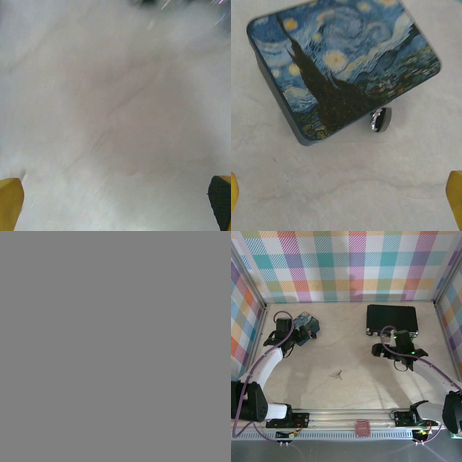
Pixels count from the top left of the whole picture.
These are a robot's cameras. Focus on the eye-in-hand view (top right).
[request] How far do I shift left or right to line up with the tin seen at 343,56?
[reply] Compared with the fingertips, the tin seen at 343,56 sits off to the side by 0.3cm right.
[request] What's the spacing between the jaw tips and the padlock seen at 379,119?
[reply] The distance separating the padlock seen at 379,119 from the fingertips is 15.5cm.
[request] Forward gap along the gripper's axis between gripper tips and the tin seen at 343,56?
[reply] The gripper's remaining advance to be level with the tin seen at 343,56 is 13.6cm.
